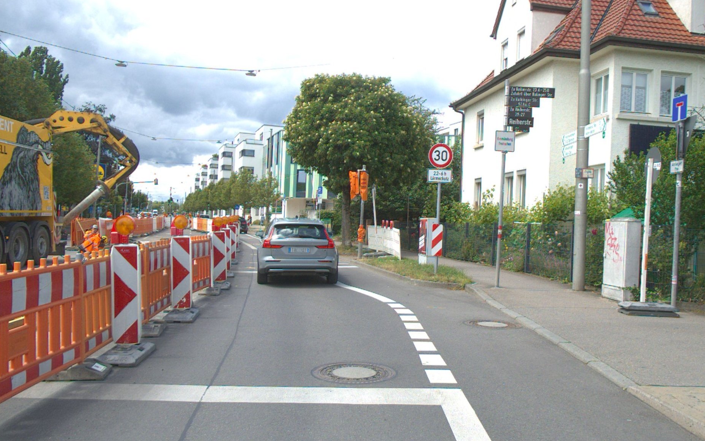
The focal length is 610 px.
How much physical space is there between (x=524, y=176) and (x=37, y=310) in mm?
22637

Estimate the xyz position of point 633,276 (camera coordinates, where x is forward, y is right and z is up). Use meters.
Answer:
(11.38, 5.23, -0.99)

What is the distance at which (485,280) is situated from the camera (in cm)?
1419

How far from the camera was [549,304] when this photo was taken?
433 inches

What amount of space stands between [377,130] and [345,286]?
37.7ft

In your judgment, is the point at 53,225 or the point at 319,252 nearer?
the point at 319,252

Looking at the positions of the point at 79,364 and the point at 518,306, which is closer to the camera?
the point at 79,364

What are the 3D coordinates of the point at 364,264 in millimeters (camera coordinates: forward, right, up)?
(19221, 390, -1304)

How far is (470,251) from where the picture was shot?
69.1 feet

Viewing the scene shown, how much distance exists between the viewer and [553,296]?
39.2 ft

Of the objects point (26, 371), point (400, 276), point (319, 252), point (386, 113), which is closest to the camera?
point (26, 371)

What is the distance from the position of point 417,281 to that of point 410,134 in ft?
37.8

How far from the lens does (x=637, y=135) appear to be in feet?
68.8

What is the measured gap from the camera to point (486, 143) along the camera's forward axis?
2883 centimetres

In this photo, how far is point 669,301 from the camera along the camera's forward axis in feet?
35.6

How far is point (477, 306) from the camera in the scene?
10993 millimetres

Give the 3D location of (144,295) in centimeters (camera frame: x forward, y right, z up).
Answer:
(767, -258, -89)

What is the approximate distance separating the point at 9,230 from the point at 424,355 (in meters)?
12.8

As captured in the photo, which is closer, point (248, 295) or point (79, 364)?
point (79, 364)

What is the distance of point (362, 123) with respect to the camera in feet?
78.4

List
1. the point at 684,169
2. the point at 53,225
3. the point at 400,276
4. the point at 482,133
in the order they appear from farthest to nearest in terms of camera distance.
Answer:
1. the point at 482,133
2. the point at 53,225
3. the point at 400,276
4. the point at 684,169

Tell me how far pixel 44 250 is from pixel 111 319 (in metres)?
12.3

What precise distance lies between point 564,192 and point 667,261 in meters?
10.6
